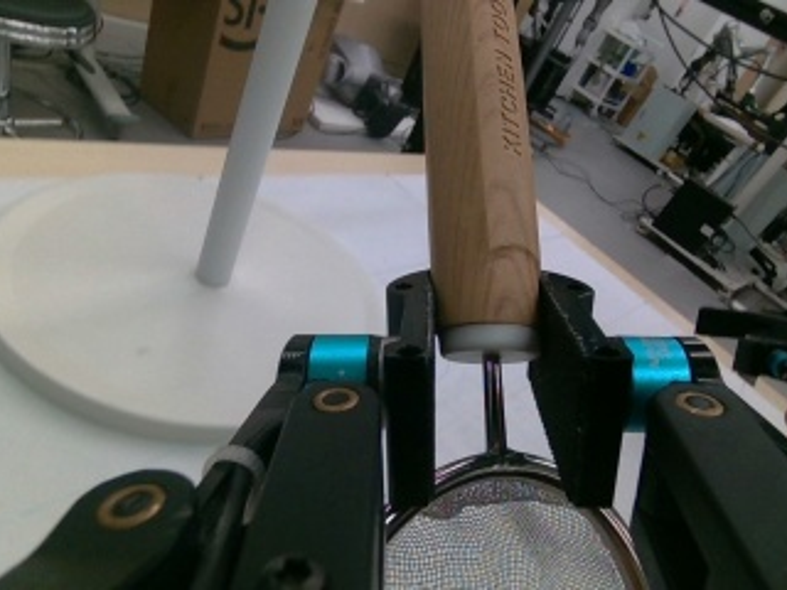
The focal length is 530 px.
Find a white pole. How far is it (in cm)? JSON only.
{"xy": [247, 165], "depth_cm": 26.3}
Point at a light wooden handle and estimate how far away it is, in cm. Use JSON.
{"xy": [485, 264], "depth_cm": 8.9}
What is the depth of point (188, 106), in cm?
163.2
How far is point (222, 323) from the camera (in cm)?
27.7
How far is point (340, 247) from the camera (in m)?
0.386
